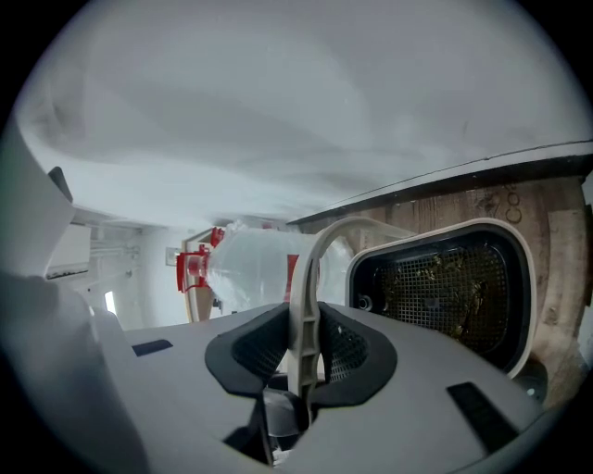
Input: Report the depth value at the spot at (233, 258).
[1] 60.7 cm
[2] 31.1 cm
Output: [2] 31.1 cm
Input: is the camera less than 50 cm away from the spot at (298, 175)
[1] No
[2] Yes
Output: [2] Yes
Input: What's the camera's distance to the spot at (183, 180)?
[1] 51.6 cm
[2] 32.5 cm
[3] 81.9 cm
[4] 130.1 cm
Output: [2] 32.5 cm
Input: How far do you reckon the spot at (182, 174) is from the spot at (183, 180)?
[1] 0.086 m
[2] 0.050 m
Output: [2] 0.050 m
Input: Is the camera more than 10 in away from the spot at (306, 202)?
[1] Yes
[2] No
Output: [1] Yes
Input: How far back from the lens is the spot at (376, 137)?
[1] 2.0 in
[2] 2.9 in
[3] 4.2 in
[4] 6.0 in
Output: [4] 6.0 in
